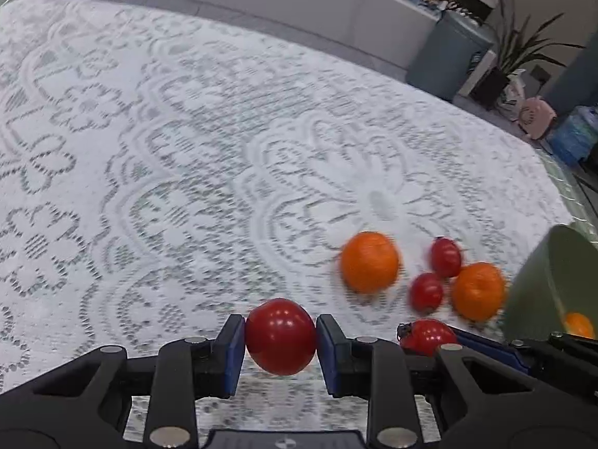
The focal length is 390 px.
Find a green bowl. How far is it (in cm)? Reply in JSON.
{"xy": [563, 278], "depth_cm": 34.2}
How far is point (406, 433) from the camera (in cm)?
6.1
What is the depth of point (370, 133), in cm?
41.7
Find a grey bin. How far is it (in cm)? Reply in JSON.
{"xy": [457, 45], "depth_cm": 138.9}
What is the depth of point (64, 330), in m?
0.186
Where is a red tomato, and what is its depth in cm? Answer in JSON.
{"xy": [281, 336], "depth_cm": 14.3}
